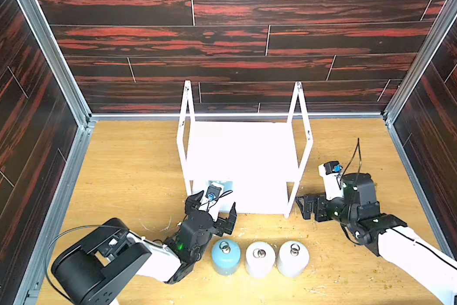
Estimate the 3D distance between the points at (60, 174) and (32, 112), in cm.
26.1
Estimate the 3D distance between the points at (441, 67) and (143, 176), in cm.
102.3
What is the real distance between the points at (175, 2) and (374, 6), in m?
0.569
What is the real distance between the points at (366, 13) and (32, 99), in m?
1.012
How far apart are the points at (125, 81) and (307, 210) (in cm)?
75.6
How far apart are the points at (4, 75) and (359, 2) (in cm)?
97.6
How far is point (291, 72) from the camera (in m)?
1.098
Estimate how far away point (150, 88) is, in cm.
115.5
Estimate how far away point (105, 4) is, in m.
0.905
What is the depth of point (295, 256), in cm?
80.9
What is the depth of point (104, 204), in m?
0.992
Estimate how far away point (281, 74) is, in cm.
109.9
